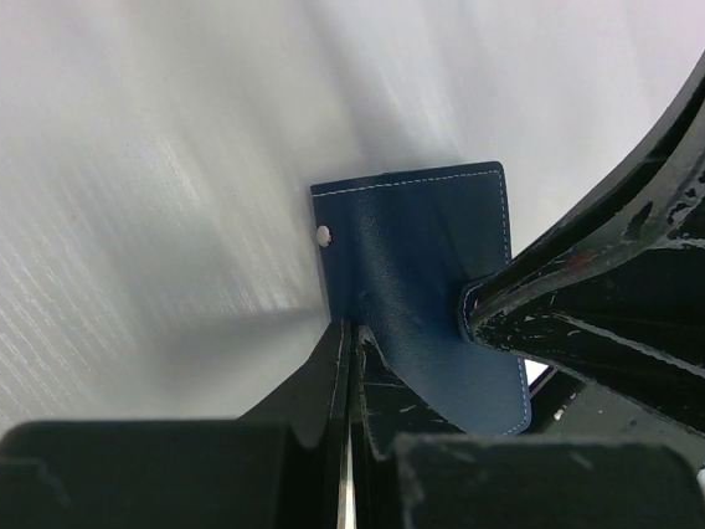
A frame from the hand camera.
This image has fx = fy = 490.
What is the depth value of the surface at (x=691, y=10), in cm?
27.9 cm.

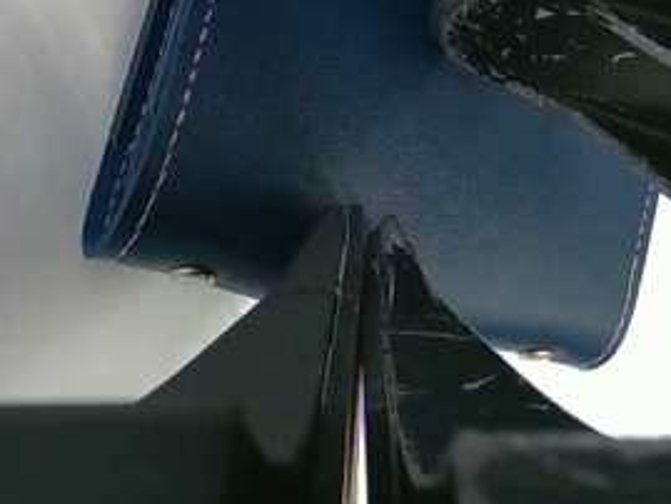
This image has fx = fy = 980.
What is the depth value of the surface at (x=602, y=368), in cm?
21.4 cm.

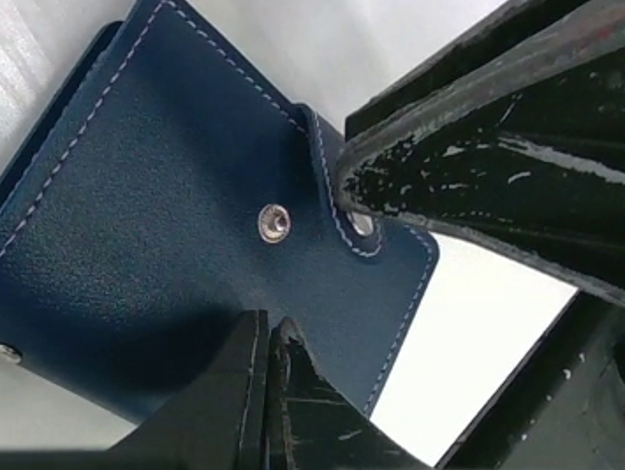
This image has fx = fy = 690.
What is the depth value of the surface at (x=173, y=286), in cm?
14.1 cm.

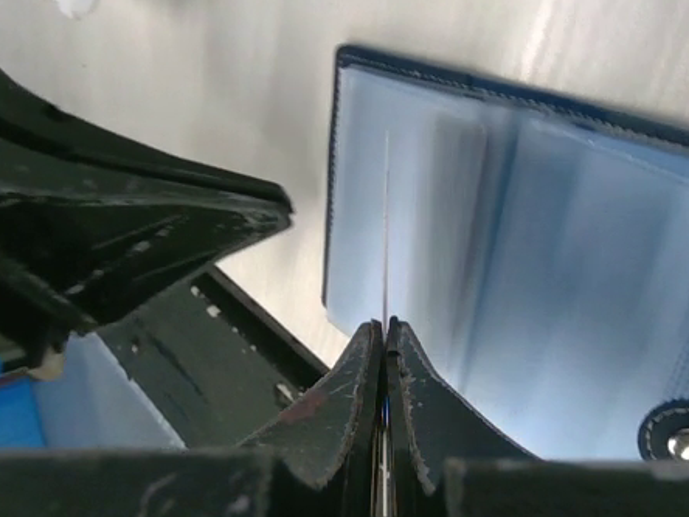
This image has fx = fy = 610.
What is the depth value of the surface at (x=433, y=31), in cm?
17.9 cm.

